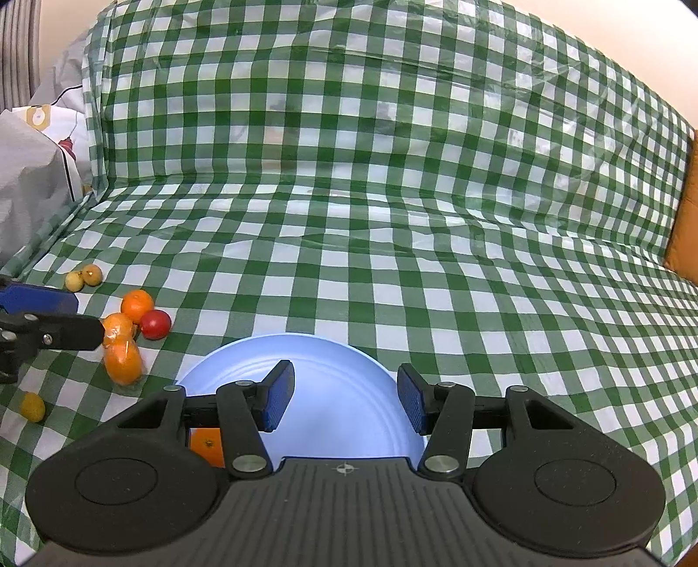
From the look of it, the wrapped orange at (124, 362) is 0.225 m from the camera.
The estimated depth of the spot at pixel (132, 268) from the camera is 0.345 m.
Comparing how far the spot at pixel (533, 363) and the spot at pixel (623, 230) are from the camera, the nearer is the spot at pixel (533, 363).
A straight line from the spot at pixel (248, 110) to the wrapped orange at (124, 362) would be 0.433 m long.
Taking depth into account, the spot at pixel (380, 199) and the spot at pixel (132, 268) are 0.385 m apart.
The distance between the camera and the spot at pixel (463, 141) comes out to 0.494 m.
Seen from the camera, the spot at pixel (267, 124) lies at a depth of 0.480 m.
